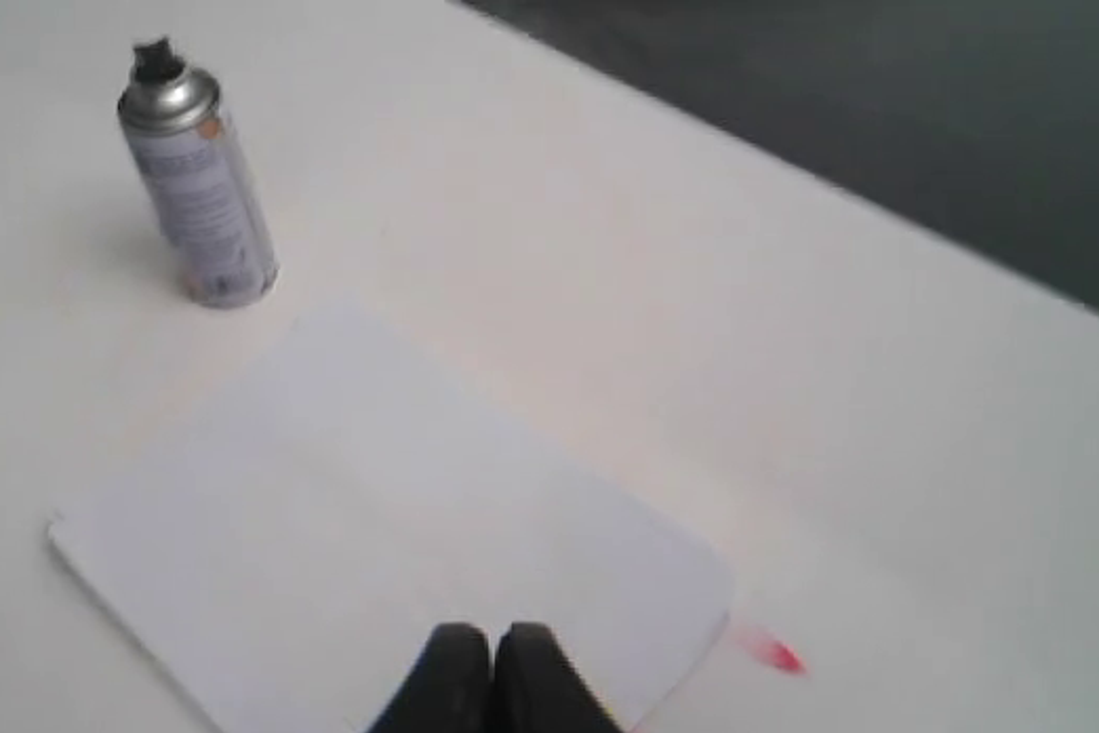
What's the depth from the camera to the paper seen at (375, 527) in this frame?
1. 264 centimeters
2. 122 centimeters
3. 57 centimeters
3

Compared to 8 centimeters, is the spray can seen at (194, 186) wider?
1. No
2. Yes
1

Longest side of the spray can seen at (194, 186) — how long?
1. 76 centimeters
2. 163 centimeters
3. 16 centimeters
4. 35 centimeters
3

